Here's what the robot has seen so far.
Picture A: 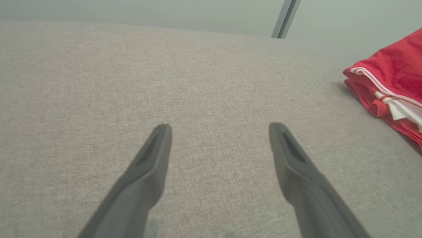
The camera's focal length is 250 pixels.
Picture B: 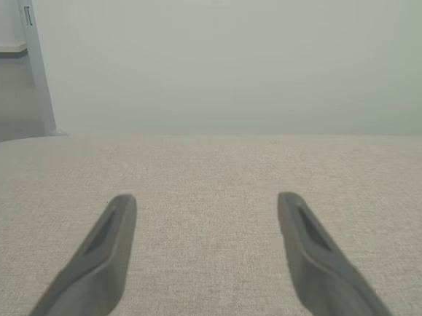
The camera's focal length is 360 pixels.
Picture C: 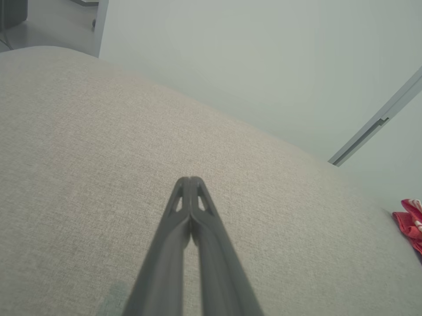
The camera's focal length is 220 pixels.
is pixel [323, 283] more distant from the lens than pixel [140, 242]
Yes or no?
Yes
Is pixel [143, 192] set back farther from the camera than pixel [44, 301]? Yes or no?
Yes
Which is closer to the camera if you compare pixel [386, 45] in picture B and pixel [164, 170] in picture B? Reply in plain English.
Pixel [386, 45] in picture B and pixel [164, 170] in picture B differ in depth, and the closer of them is pixel [164, 170] in picture B.
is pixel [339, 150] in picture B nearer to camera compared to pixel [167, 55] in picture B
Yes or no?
Yes
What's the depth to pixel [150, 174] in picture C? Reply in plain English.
The camera sees pixel [150, 174] in picture C at a depth of 23.3 cm.
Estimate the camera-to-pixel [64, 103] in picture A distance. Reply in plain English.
Along the camera's viewing axis, pixel [64, 103] in picture A is 19.7 cm out.
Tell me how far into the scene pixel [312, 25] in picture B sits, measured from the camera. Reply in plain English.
The depth of pixel [312, 25] in picture B is 67.2 cm.
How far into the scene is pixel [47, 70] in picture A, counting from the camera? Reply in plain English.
In camera coordinates, pixel [47, 70] in picture A has a depth of 22.5 cm.
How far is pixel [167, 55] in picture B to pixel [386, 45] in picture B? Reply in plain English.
The 3D distance between pixel [167, 55] in picture B and pixel [386, 45] in picture B comes to 42.6 cm.
